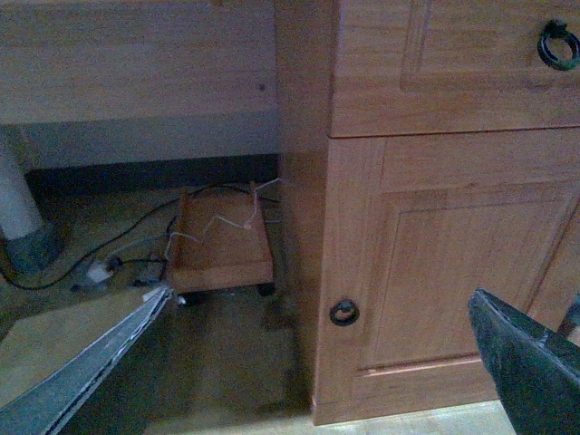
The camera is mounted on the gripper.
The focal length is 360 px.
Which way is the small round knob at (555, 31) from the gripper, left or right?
right
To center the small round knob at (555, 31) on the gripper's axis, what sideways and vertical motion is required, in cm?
23.5 cm right; 5.7 cm up
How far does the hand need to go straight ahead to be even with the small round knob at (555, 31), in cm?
about 29.9 cm
